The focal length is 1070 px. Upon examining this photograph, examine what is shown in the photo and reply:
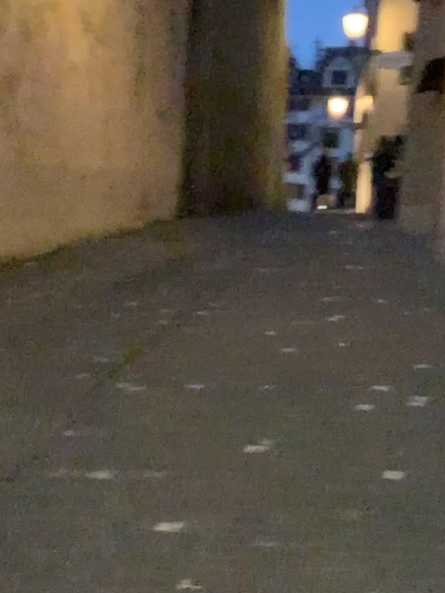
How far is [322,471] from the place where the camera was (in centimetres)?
481

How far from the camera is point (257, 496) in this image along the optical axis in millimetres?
4475

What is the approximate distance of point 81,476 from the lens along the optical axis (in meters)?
4.72

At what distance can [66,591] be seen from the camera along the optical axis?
353 cm

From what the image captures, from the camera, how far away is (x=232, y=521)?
4185mm

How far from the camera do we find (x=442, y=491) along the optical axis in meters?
4.52
